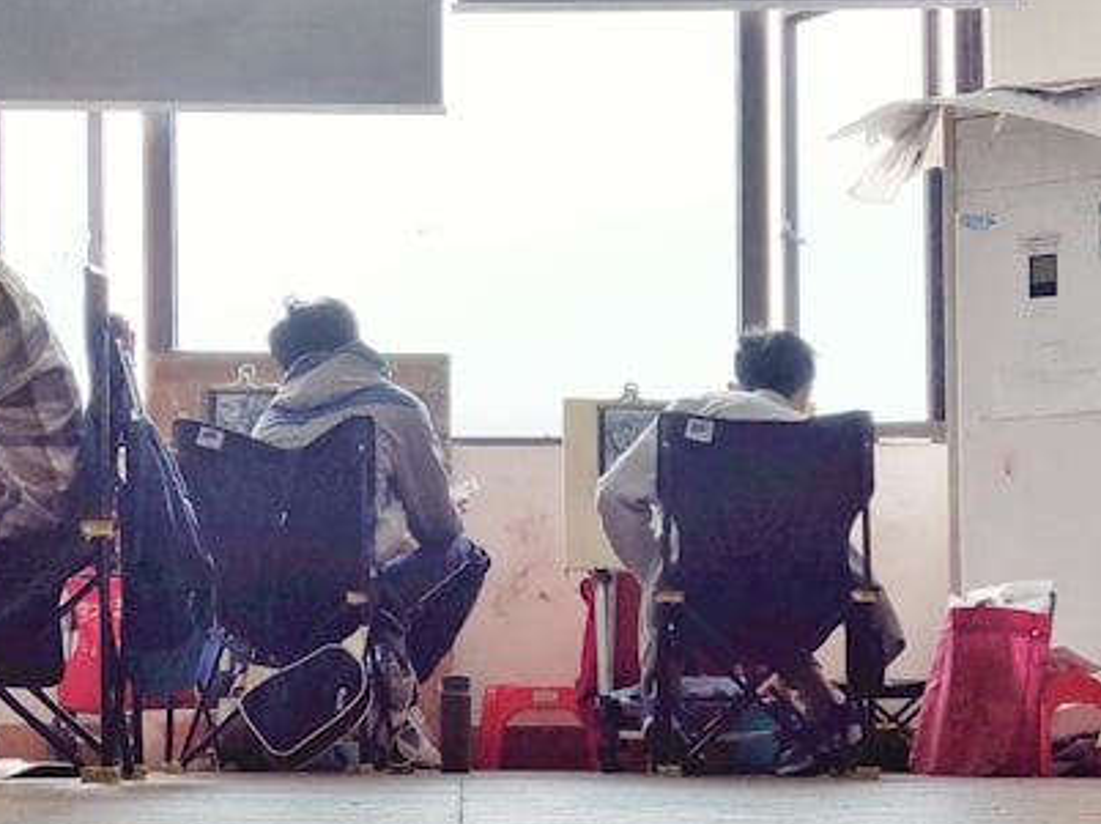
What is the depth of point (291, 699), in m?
4.758
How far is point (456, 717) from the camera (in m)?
6.156
